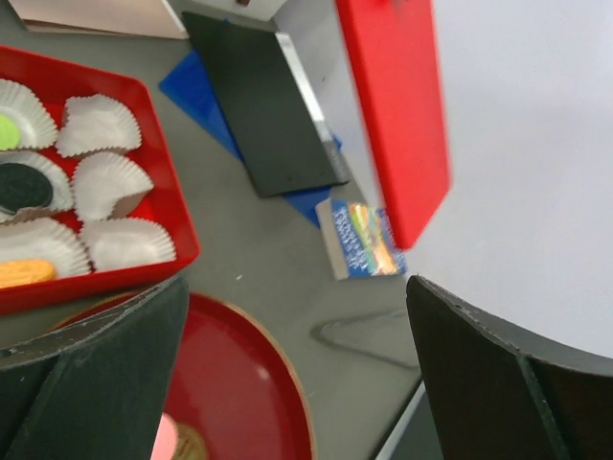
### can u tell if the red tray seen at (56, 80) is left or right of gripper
left

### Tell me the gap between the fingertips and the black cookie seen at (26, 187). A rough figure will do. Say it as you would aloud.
two hundred eighty millimetres

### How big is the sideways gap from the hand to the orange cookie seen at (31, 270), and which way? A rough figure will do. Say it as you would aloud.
two hundred millimetres to the left

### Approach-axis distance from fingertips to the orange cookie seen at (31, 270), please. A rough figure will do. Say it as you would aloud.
seventy-six millimetres

